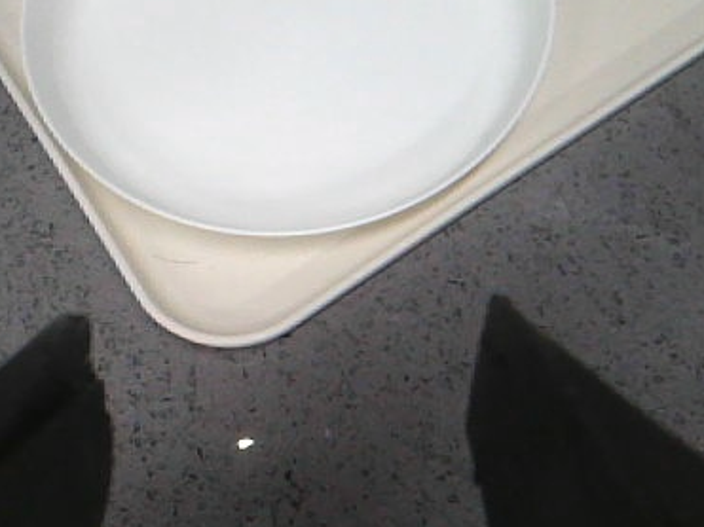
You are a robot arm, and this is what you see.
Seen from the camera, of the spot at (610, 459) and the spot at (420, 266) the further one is the spot at (420, 266).
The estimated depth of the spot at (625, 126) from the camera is 12.2 inches.
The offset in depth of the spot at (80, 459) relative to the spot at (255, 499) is -6.5 inches.
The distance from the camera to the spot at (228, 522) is 10.5 inches.
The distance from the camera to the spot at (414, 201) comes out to 11.3 inches.
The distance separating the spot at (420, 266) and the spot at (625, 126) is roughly 3.3 inches.
